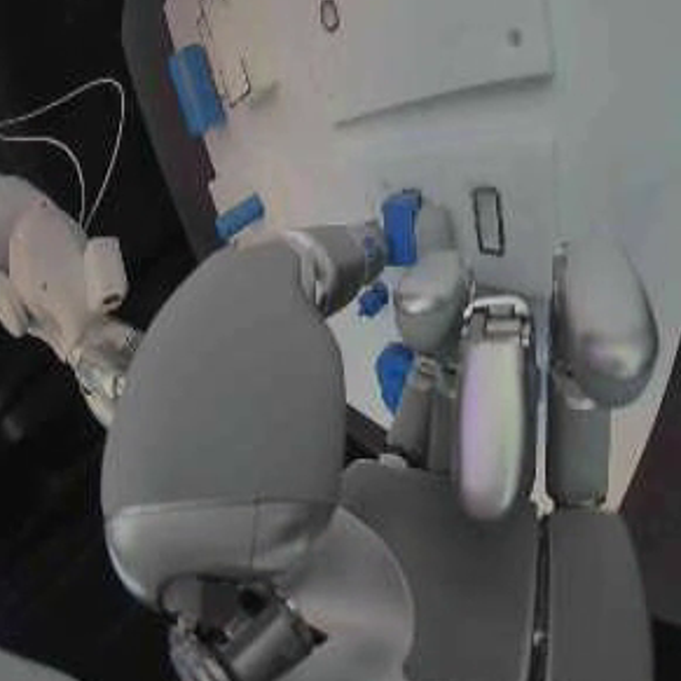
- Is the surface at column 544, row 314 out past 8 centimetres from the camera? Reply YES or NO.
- YES
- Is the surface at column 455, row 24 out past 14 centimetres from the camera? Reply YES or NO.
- NO
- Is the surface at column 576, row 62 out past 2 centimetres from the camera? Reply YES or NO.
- YES
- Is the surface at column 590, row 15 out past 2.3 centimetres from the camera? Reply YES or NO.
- YES
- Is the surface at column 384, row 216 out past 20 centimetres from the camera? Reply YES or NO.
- NO
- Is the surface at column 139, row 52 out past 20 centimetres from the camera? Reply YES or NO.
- YES
